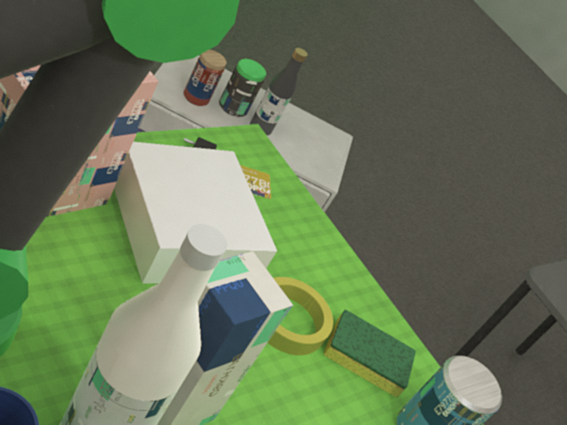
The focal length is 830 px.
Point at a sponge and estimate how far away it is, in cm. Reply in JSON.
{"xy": [370, 353], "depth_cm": 98.7}
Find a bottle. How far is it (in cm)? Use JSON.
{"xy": [149, 343], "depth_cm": 62.2}
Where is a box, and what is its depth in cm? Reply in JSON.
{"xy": [228, 336], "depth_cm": 70.1}
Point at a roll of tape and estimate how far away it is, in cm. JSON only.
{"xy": [314, 310], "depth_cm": 101.8}
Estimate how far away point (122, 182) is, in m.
1.009
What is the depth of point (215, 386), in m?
0.778
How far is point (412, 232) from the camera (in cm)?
281.3
